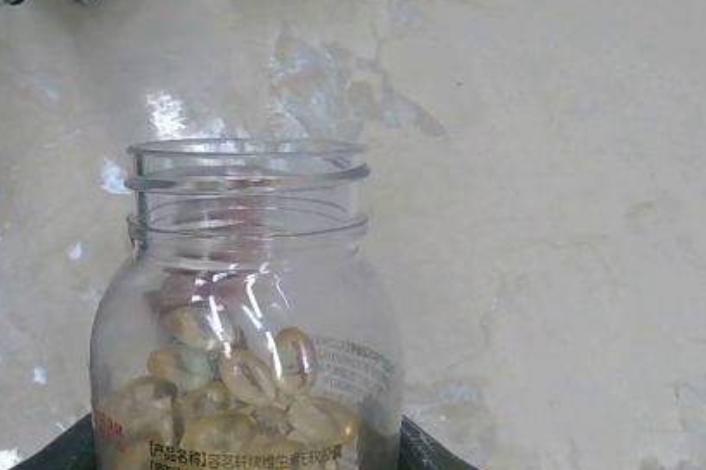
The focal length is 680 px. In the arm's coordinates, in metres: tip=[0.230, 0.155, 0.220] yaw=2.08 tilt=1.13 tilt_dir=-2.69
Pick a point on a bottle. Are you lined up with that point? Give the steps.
Bottle: at (248, 360)
Spot straight below the gripper: (249, 417)
Gap right in the image ≈ -0.008 m
Gap up in the image ≈ -0.001 m
Image right, in the arm's axes = (cos(yaw), sin(yaw)) = (cos(2.08), sin(2.08)) = (-0.487, 0.873)
Image up, in the arm's axes = (-sin(yaw), cos(yaw)) = (-0.873, -0.487)
Move = gap right × image right + gap up × image up = -0.008 × (-0.487, 0.873) + (-0.001) × (-0.873, -0.487) = (0.005, -0.006) m
New position = tip + move = (0.230, 0.155) + (0.005, -0.006) = (0.235, 0.149) m
Distance to move = √(0.005² + (-0.006)²) = 0.008 m
Lined up (within 0.02 m)? 0.008 < 0.02, so yes
